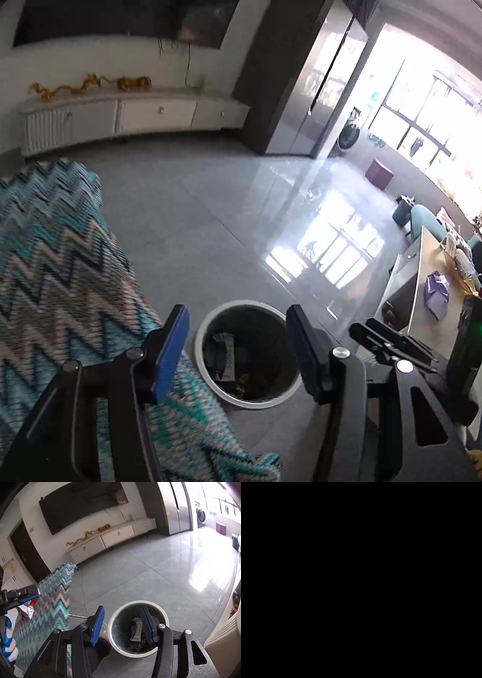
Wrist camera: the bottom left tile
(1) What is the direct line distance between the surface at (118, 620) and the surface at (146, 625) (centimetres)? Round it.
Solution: about 35 cm
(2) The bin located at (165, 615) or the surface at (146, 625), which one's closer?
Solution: the surface at (146, 625)
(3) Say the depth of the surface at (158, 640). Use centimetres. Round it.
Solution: about 6 cm
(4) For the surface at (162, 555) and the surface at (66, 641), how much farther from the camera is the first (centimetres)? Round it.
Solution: about 104 cm
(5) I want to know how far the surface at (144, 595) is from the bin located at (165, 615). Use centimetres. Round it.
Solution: about 43 cm
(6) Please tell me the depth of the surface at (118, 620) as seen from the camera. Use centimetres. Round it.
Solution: about 41 cm
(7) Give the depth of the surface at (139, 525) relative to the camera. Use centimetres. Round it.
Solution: about 149 cm
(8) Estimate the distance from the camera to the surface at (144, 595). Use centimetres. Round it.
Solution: about 75 cm
